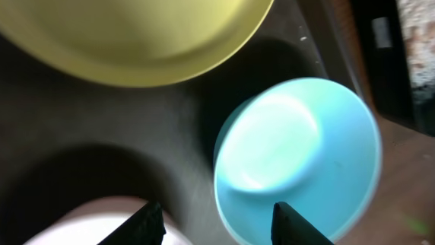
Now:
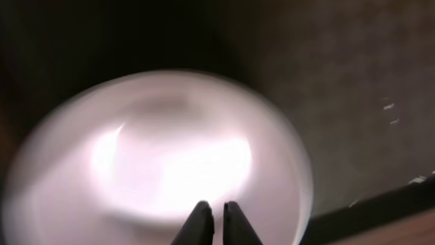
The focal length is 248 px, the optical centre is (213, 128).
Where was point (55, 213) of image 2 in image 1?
out of view
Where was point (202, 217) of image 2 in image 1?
on the gripper
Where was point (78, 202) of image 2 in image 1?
out of view
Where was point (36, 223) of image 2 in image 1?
out of view
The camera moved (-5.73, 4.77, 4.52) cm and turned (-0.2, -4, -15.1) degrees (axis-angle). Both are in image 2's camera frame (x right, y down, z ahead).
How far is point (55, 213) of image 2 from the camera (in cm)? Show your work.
In image 1: out of view, so can't triangulate
Depth by eye ≈ 13.1 cm
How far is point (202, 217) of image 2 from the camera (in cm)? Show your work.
In image 1: it moves with the camera, so can't triangulate
Depth by eye ≈ 8.2 cm
